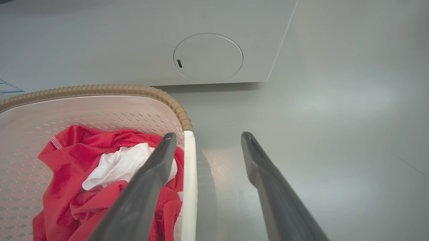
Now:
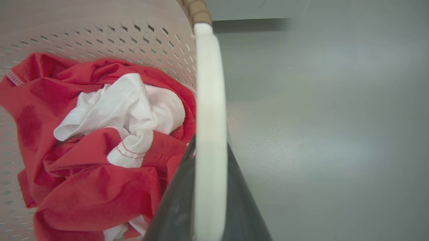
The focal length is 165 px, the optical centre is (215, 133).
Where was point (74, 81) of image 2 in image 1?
[98, 145]
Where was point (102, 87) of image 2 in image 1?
[118, 149]
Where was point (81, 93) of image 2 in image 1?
[103, 154]
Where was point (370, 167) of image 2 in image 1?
[318, 205]
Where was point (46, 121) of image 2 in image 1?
[75, 174]
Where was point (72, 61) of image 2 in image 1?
[97, 130]
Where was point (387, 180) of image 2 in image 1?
[332, 215]
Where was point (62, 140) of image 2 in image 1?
[87, 189]
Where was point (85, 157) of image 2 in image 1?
[106, 202]
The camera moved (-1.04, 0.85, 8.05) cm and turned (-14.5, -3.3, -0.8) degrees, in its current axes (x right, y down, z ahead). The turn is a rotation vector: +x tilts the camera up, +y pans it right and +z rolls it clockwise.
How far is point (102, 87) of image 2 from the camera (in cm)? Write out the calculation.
In image 1: (118, 149)
Lens distortion: small
With the camera's turn undone = (118, 149) rotated by (14.5, 3.3, 0.8) degrees = (130, 106)
Parallax in x = 130 − 102 = 28 px
Pixels from centre = 130 − 215 = -85 px
Depth = (focal length × move right − pixels from centre × move ahead) ÷ parallax = (165 × (-1.04) − (-85) × 8.05) ÷ 28 = (-171.6 − (-684.25)) ÷ 28 = 512.65 ÷ 28 = 18.3 cm
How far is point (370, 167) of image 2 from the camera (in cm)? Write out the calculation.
In image 1: (318, 205)
Lens distortion: too large to triangulate
Estimated depth ≈ 20.5 cm
